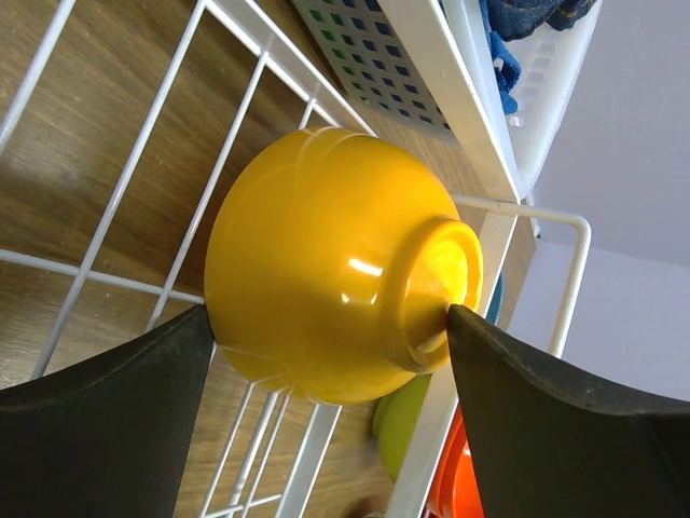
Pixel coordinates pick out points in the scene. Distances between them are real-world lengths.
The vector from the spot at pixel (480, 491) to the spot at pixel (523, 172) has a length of 15cm.
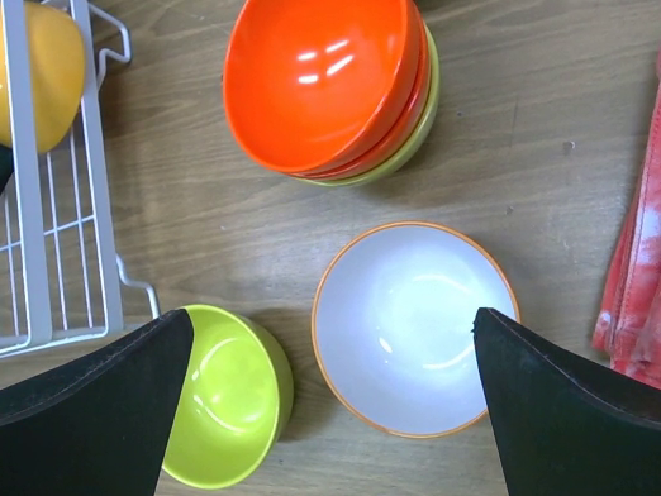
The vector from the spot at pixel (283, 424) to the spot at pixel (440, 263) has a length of 14cm.
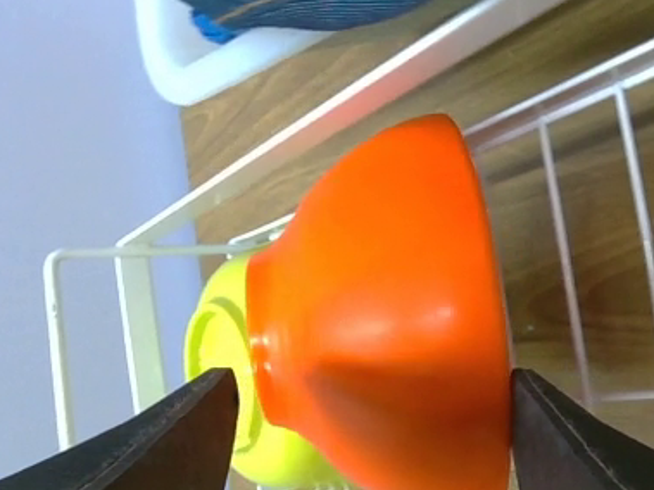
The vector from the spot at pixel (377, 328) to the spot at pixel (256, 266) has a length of 5cm.
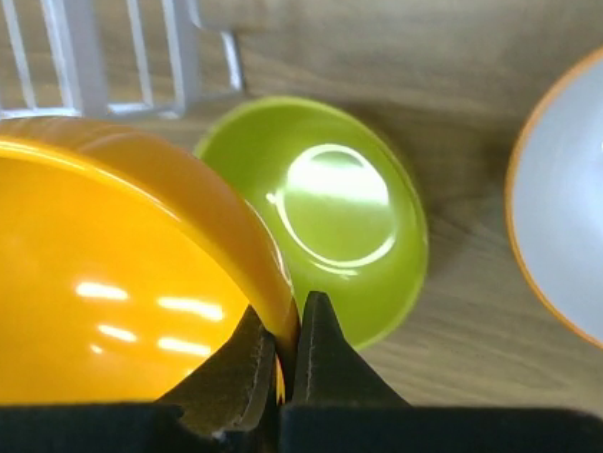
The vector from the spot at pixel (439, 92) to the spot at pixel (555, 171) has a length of 7cm.
